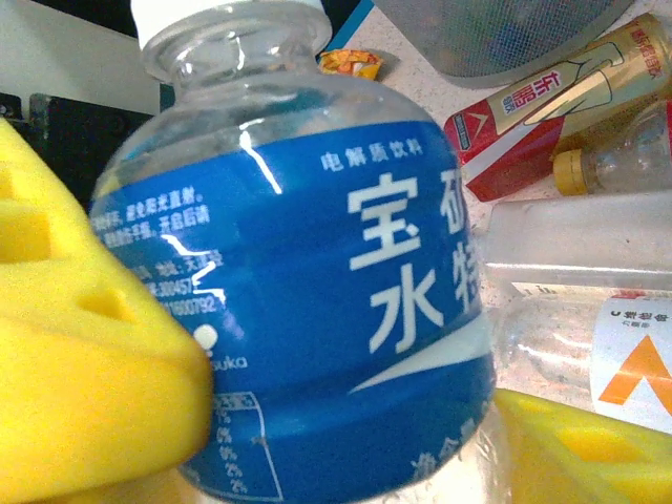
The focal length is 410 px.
from the camera's view, the red-labelled bottle at column 515, row 126 is, relative to the blue-labelled bottle at column 315, row 305, on the right.
Pushing the red-labelled bottle at column 515, row 126 to the blue-labelled bottle at column 315, row 305 moves it, in depth from the camera, closer
Sliding the red-labelled bottle at column 515, row 126 over to the blue-labelled bottle at column 315, row 305 would move it in the image in this vertical direction: down.
